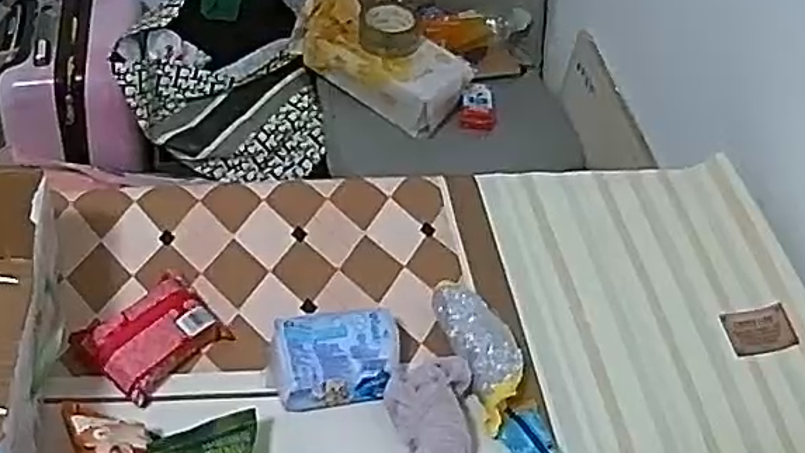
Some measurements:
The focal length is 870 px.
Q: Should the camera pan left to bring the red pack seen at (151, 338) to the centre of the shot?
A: yes
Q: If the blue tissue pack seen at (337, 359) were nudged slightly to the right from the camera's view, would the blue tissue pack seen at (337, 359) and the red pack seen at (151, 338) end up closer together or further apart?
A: further apart
